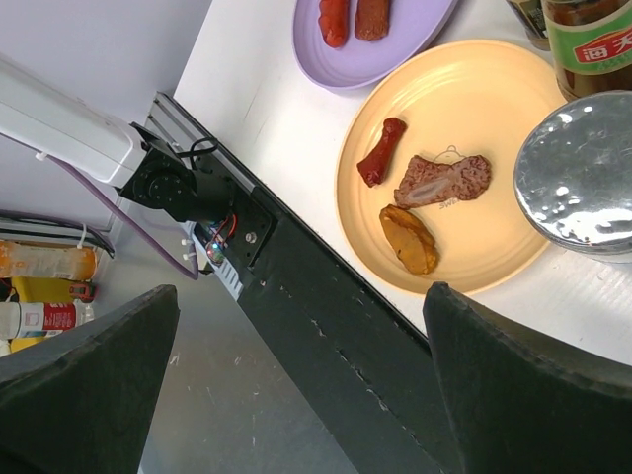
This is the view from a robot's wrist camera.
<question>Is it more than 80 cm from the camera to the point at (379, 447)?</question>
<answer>no</answer>
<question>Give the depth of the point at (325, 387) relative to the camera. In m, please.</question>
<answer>0.414 m</answer>
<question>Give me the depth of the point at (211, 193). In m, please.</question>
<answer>0.517 m</answer>
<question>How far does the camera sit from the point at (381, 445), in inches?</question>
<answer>14.4 in</answer>
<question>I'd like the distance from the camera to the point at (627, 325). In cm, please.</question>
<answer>26.2 cm</answer>
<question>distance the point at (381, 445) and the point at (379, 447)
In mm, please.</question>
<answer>3 mm</answer>
